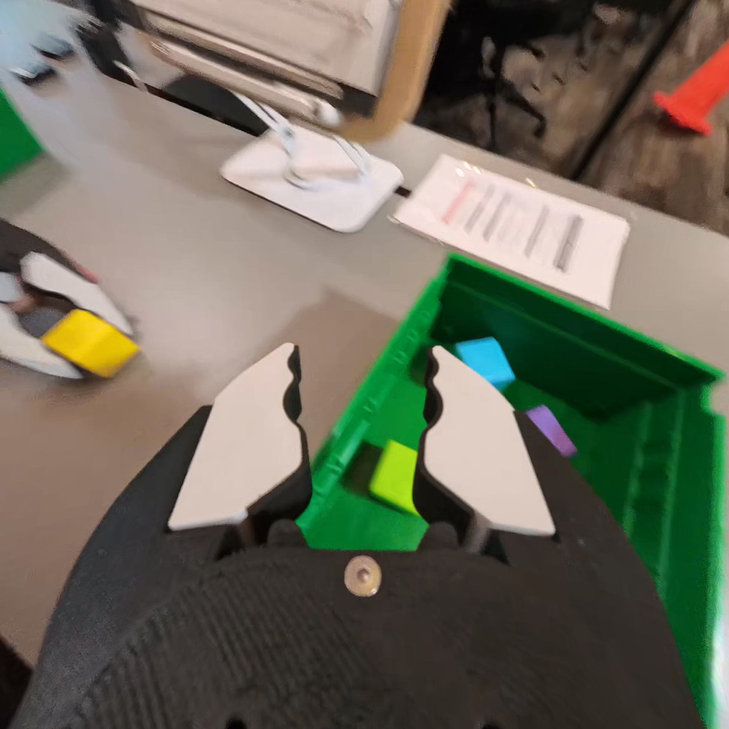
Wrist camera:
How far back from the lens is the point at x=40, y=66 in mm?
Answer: roughly 527 millimetres
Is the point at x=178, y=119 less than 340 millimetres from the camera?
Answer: no
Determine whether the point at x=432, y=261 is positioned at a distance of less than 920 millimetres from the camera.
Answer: yes
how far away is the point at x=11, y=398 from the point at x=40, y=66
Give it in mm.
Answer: roughly 637 millimetres
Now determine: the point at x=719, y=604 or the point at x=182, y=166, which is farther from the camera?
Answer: the point at x=182, y=166
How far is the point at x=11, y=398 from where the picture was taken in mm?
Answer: roughly 287 millimetres
